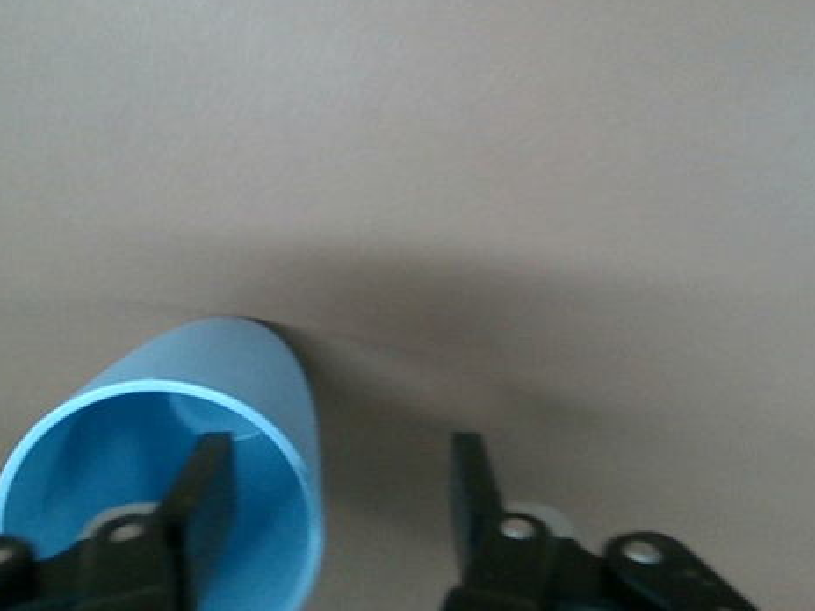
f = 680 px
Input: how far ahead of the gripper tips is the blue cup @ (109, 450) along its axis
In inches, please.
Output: 1.6 inches
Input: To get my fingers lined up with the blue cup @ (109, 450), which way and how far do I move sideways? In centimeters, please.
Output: 7.3 centimeters left
